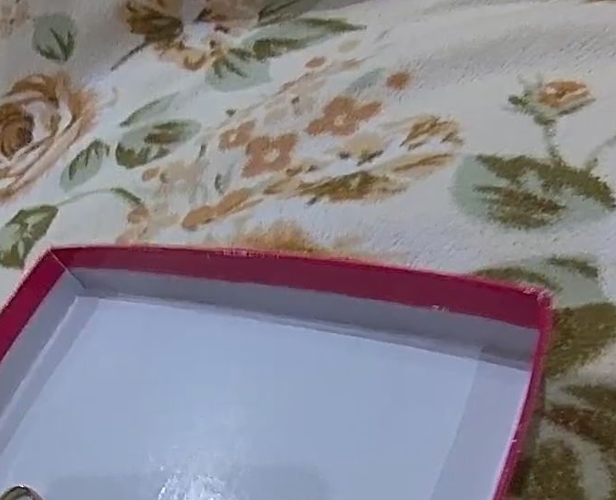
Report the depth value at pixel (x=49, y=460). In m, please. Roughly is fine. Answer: It's about 0.18m away.
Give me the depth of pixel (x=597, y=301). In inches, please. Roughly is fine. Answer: 6in or so.
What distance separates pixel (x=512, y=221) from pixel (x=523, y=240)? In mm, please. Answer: 10mm or so.
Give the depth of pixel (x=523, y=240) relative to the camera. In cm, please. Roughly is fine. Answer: Estimated at 19cm.
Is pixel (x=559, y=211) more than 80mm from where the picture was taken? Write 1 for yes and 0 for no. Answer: 1
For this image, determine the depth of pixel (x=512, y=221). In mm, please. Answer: 193mm from the camera.
